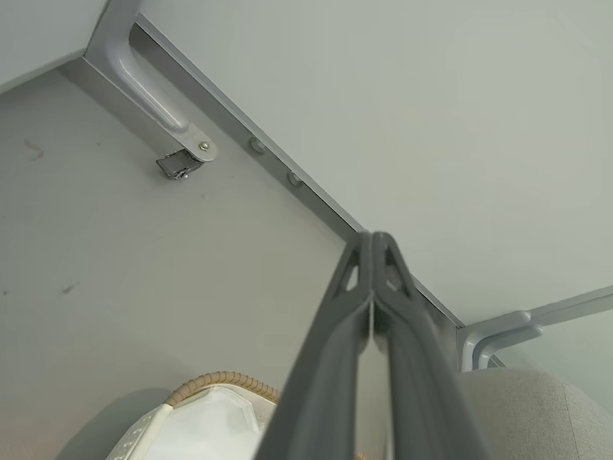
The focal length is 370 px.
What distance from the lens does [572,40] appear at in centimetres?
41.4

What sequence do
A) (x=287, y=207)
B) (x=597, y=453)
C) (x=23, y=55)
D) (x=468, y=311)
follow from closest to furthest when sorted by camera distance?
1. (x=23, y=55)
2. (x=597, y=453)
3. (x=287, y=207)
4. (x=468, y=311)

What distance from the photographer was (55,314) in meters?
0.44

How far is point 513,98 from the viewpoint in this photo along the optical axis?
1.593ft

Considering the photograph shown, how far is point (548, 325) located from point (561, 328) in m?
0.03

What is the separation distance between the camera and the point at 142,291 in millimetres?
506

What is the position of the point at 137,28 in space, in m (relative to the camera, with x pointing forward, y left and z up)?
(0.663, 0.288, 0.348)

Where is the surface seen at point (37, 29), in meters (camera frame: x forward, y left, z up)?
(0.381, 0.261, 0.196)

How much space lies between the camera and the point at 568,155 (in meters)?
0.51

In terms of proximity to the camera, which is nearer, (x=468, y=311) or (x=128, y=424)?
(x=128, y=424)

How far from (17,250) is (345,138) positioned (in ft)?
1.50

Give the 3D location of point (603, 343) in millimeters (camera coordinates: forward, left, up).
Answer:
(772, -706, -272)

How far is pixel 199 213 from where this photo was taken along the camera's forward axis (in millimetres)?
606

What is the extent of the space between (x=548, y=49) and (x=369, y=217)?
408 mm

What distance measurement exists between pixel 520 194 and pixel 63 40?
674mm

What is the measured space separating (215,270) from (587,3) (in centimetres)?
61.3

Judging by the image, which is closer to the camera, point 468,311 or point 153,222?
point 153,222

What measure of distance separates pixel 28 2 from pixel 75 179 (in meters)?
0.22

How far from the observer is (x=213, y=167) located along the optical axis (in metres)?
0.66

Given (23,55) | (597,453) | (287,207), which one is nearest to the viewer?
(23,55)

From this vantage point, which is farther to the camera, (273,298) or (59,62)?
(273,298)

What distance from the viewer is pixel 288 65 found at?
0.56 metres

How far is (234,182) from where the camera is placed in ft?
2.23
